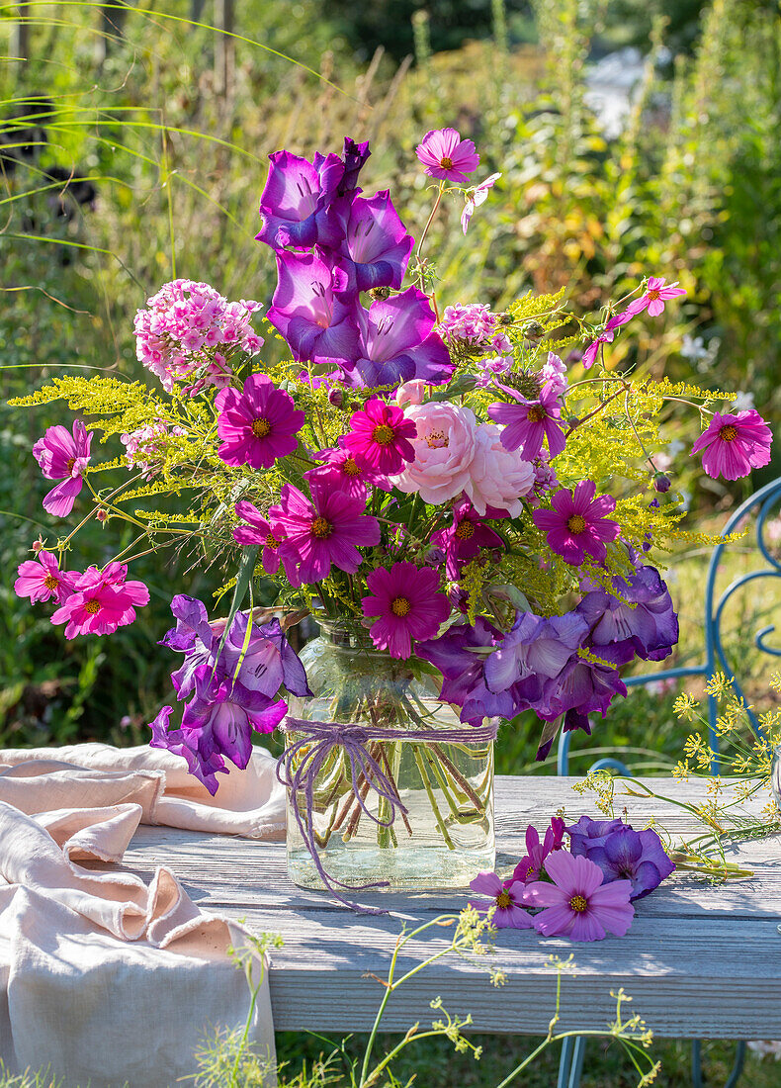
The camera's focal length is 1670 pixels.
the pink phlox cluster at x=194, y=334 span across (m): 0.08
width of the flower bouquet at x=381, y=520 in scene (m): 0.55
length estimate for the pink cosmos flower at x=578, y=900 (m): 0.08
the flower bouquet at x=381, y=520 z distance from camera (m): 1.20
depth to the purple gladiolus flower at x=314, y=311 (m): 1.17
